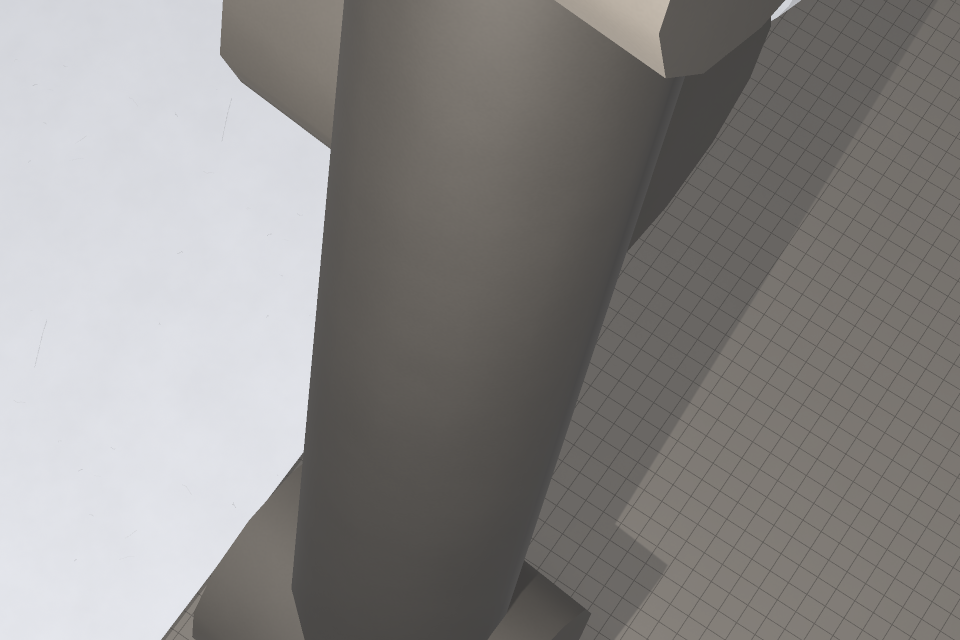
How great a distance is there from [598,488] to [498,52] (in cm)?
51.9

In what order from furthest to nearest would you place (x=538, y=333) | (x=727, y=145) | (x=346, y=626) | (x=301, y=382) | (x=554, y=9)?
(x=301, y=382) > (x=727, y=145) > (x=346, y=626) > (x=538, y=333) > (x=554, y=9)

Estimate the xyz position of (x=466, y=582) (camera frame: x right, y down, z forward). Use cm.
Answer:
(-0.4, 7.3, 56.5)

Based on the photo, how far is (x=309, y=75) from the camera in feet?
1.54

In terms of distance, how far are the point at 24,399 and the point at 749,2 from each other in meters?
1.56

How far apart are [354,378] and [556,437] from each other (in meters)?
0.06

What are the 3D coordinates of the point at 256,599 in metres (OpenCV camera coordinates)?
(-0.071, 0.089, 0.645)

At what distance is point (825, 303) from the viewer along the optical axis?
89.5 centimetres

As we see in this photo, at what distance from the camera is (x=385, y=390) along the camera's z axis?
474 mm

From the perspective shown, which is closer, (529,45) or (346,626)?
(529,45)

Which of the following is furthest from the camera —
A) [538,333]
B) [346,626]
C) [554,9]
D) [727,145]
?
[727,145]

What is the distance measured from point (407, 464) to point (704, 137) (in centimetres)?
11.0

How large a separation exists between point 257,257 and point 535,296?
1468mm

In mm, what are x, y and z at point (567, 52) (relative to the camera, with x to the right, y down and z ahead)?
(15, -47, 357)

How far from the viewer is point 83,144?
1.93 metres

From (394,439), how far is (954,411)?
44.5cm

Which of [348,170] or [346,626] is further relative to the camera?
[346,626]

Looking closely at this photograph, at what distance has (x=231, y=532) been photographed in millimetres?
1779

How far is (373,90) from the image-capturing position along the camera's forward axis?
390 millimetres

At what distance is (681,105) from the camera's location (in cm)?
46.8

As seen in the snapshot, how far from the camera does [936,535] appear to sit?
0.85 m

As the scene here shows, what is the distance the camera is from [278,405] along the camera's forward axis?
182.5cm
